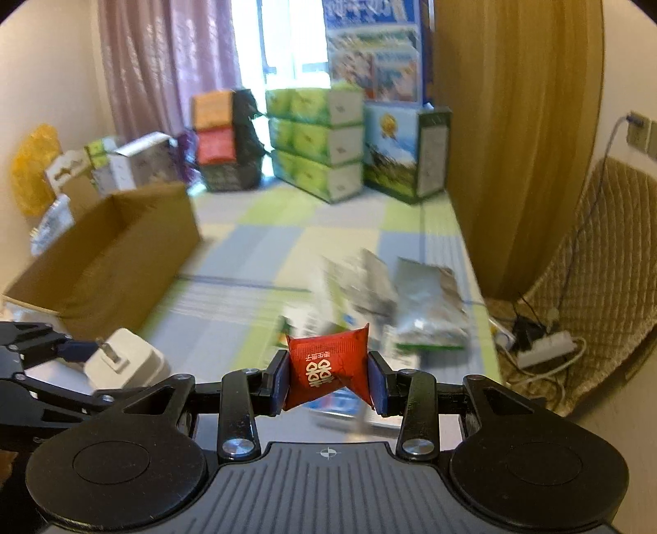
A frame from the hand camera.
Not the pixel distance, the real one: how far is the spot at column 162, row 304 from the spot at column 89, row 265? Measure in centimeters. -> approximately 22.3 cm
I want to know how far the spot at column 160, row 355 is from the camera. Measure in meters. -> approximately 0.208 m
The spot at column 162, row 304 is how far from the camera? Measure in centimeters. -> approximately 43.7 cm
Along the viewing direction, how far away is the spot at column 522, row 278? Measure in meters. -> approximately 0.879 m
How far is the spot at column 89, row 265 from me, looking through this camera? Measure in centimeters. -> approximately 47.3 cm
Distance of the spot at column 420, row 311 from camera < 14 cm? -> no
